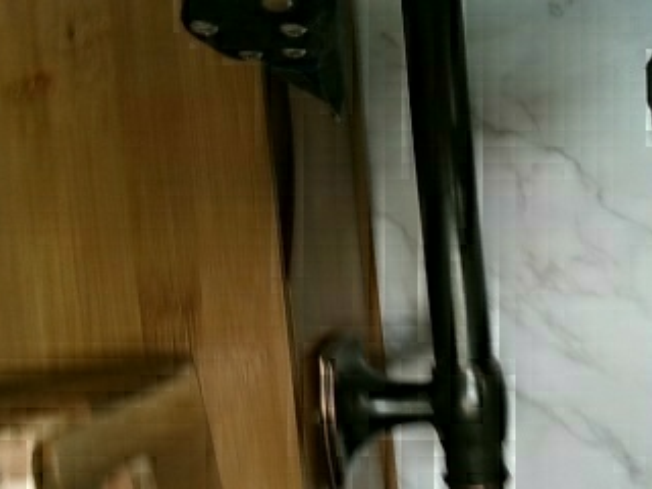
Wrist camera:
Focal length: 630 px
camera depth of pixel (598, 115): 276 mm
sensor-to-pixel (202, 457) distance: 196 mm
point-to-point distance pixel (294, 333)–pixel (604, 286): 160 mm
